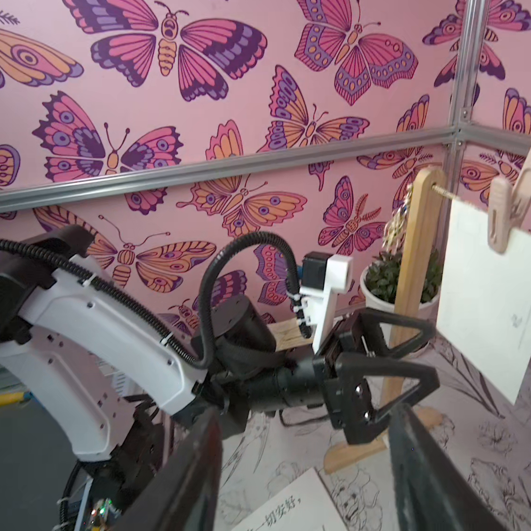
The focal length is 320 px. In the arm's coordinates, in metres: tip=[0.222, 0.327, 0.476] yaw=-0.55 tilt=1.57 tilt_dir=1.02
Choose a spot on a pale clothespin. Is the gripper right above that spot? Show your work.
Pale clothespin: at (509, 198)
Going straight down, the gripper lands: below the image
Error right in the image ~ 0.136 m
Error up in the image ~ 0.142 m
Image right, in the arm's axes = (cos(yaw), sin(yaw)) = (cos(-0.55), sin(-0.55)) = (0.853, -0.523)
Image up, in the arm's axes = (-sin(yaw), cos(yaw)) = (0.523, 0.853)
Move = error right * image right + error up * image up = 0.136 * (0.853, -0.523) + 0.142 * (0.523, 0.853) = (0.190, 0.050) m
Goal = tip + move = (0.222, 0.327) + (0.190, 0.050) = (0.412, 0.377) m
Distance to move = sqrt(0.190**2 + 0.050**2) = 0.196 m
Lined up (within 0.02 m)? 0.196 >= 0.02, so no
